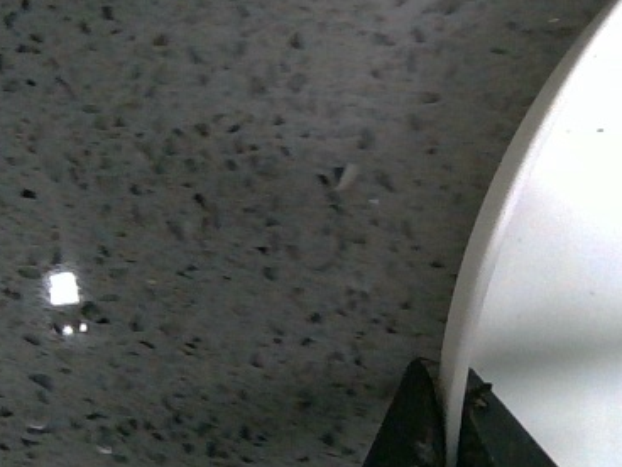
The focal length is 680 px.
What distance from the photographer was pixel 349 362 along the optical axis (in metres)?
0.109

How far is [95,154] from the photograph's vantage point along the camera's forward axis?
0.320 feet

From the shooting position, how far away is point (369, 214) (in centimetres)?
10.6

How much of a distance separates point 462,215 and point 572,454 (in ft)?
0.148

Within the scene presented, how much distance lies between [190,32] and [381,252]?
43 mm

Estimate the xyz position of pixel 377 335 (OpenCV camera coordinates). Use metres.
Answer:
(0.011, 0.017, 0.109)

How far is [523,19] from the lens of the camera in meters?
0.106

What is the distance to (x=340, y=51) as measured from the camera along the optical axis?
0.334 feet

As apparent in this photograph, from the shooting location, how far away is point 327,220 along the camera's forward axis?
105 mm

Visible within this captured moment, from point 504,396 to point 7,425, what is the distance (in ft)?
0.249

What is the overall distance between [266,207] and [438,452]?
4.5 centimetres

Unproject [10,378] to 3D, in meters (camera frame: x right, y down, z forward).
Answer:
(-0.043, 0.021, 0.100)

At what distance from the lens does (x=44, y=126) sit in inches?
3.77

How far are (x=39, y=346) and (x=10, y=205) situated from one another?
20 mm

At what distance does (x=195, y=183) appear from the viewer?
3.96 inches

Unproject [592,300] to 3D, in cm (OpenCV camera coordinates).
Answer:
(4.6, 1.1, 10.7)

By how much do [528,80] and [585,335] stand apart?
0.043m

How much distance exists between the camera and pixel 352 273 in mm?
106
